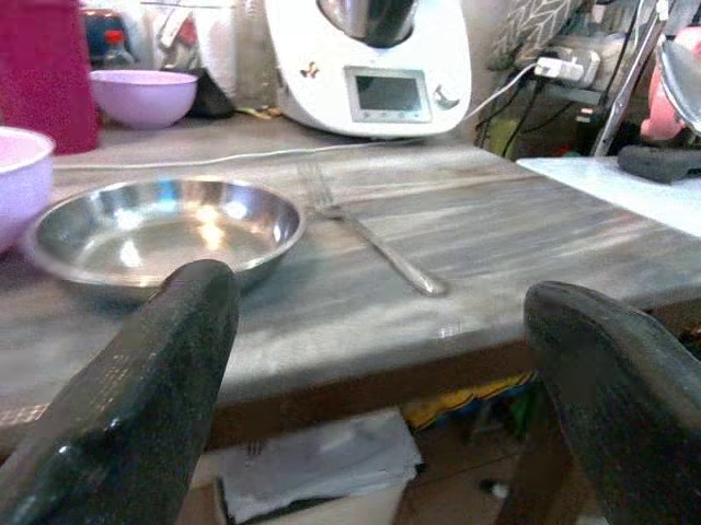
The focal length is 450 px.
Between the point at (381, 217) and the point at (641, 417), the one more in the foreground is the point at (641, 417).
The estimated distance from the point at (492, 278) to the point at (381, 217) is twelve centimetres.
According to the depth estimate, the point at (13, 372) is nineteen centimetres from the camera.
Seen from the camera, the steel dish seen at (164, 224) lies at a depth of thirty-one centimetres.
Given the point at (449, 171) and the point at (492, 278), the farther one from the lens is the point at (449, 171).
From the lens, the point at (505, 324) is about twenty-five centimetres away.
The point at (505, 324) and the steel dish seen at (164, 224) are twenty-four centimetres apart.
